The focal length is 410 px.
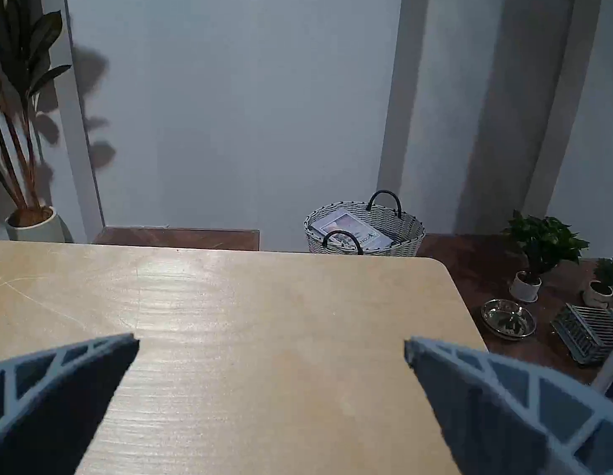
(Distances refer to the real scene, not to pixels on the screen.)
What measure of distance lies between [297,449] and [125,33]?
1.75m

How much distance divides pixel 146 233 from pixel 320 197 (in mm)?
877

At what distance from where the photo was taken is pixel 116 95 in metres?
1.65

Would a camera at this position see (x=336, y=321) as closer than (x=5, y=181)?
Yes

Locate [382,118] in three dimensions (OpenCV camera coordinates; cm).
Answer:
(30.5, -46.4, 158.7)

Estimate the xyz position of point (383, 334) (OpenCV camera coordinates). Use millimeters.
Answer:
(71, 88, 372)

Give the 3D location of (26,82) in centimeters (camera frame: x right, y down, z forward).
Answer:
(-103.0, -57.4, 132.5)

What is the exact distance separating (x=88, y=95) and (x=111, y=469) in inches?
70.66

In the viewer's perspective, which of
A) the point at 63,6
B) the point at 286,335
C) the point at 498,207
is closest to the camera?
the point at 286,335

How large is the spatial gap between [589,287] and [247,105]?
1.62 metres

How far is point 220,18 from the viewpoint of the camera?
1.52 metres

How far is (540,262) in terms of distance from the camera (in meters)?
1.62

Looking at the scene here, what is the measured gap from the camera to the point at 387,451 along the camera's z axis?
0.28 m

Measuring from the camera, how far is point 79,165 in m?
1.68

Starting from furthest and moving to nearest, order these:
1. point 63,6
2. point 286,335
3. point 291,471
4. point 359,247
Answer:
point 63,6 > point 359,247 > point 286,335 > point 291,471

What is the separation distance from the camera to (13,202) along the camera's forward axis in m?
1.64

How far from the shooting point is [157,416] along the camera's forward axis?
11.16 inches

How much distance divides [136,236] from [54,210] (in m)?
0.40

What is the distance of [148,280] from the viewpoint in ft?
1.36

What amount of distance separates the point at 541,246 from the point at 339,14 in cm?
118.0

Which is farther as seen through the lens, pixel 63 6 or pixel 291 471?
pixel 63 6

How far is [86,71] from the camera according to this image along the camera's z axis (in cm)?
158.7

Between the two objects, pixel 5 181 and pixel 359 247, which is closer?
pixel 359 247
